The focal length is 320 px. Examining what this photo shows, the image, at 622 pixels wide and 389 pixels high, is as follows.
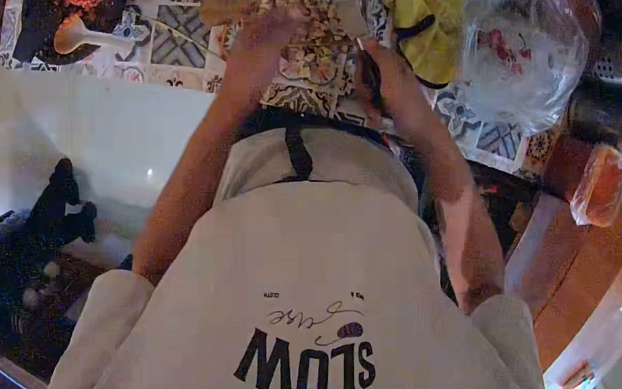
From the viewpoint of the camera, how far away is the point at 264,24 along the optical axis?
393 millimetres

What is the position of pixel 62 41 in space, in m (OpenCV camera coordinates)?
(-0.382, -0.240, 0.344)

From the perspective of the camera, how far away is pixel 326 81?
0.448 metres

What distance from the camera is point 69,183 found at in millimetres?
1311

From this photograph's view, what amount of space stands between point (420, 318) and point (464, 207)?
0.164m

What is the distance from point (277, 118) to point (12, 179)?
1.591 meters

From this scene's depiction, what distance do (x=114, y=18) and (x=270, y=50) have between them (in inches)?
10.10

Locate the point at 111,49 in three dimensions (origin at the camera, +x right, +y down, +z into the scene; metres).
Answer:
(-0.323, -0.240, 0.409)

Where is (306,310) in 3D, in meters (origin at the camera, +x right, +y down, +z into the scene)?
(-0.002, 0.082, 0.218)

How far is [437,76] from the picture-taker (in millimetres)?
436

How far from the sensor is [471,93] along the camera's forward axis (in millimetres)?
451

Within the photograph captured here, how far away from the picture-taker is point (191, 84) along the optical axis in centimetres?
44.4

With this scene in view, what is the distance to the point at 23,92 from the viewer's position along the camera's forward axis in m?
1.076

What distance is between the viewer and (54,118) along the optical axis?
1185 millimetres

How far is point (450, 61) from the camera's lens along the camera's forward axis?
41.8 centimetres
